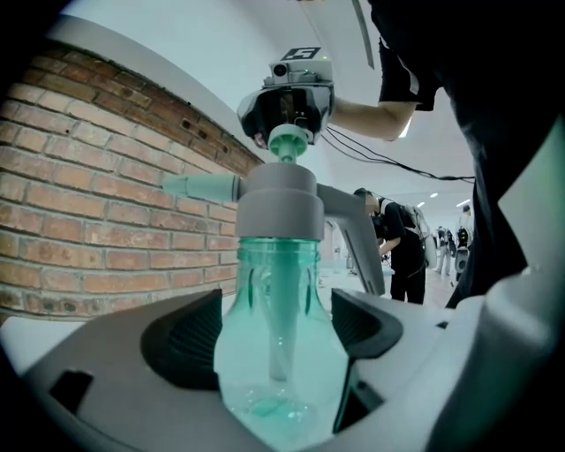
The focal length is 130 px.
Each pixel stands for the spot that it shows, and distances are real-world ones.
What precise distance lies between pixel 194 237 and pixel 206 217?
0.082 metres

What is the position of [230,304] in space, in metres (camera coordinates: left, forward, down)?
(0.181, 0.425, 0.279)

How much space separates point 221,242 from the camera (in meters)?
0.490

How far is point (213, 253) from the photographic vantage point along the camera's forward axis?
45.6 cm

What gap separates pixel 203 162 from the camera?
0.429 meters

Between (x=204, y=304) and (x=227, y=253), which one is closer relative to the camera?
(x=204, y=304)

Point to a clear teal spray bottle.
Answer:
(279, 372)

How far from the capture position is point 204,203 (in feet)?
1.431

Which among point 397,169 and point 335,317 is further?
point 397,169

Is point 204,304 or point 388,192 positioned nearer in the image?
point 204,304

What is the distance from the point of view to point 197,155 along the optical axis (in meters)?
0.404

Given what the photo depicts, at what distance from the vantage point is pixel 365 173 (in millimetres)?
2743

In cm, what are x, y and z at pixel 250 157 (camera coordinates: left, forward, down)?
(16.6, 65.9, -36.9)

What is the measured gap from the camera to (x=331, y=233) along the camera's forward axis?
273.8 centimetres

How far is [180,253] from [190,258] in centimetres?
3.6

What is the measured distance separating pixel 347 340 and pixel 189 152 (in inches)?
22.83

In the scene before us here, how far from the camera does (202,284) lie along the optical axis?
15.83 inches

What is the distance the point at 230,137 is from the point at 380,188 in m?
3.603
